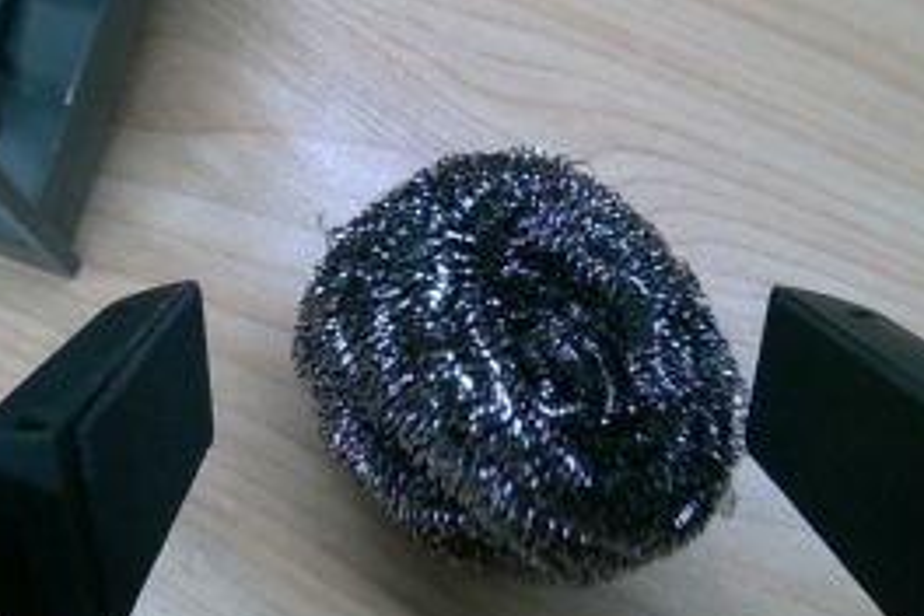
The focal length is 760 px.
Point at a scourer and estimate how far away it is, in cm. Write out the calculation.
Position in the image: (509, 348)
Opposite edges: (375, 205), (675, 548)
Span in pixels = √((675 - 375)² + (548 - 205)²) = 456 px
Physical span ≈ 6.8 cm
Distance = focal length × physical span / span in pixels = 760 × 6.8 / 456 = 11.3 cm
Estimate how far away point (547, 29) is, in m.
0.173
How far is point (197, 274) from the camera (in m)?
0.150
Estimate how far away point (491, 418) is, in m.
0.104
